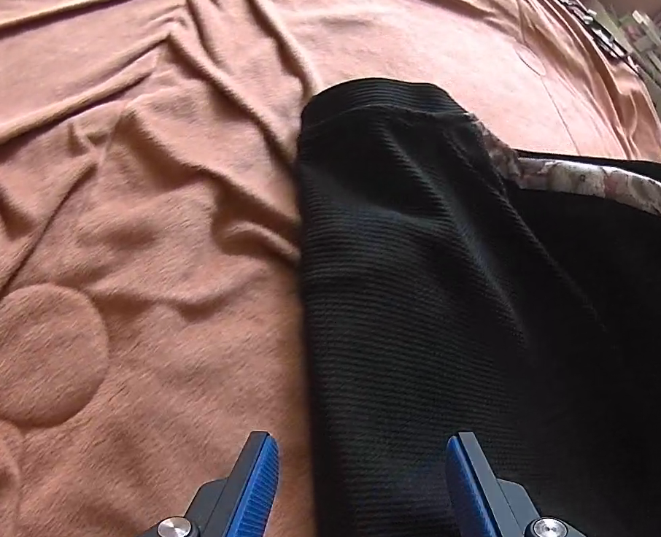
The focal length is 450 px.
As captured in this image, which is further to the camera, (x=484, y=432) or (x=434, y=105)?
(x=434, y=105)

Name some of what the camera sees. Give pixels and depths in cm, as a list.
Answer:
- brown blanket (63, 148): 17.4 cm
- black knit garment (472, 330): 18.6 cm

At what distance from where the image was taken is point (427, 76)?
1.102 feet

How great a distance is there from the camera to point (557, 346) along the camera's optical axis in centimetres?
20.5

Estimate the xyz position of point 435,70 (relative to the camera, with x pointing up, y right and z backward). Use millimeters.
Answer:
(171, 86, -347)

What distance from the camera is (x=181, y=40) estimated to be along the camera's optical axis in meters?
0.237

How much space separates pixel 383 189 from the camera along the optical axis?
206 millimetres

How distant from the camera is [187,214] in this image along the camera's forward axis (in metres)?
0.182

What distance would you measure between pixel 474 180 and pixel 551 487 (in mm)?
157

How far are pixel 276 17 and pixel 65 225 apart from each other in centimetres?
20.6

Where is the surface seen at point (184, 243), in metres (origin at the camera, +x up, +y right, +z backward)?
(0.011, -0.059, -0.176)

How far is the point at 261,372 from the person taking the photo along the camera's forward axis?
17.2 cm

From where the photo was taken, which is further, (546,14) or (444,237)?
(546,14)

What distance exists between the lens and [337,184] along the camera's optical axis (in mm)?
211

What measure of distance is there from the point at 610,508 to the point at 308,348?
7.42 inches

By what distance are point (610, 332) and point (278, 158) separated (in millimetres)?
202

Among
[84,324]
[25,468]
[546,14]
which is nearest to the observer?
[25,468]

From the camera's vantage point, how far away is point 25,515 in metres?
0.112
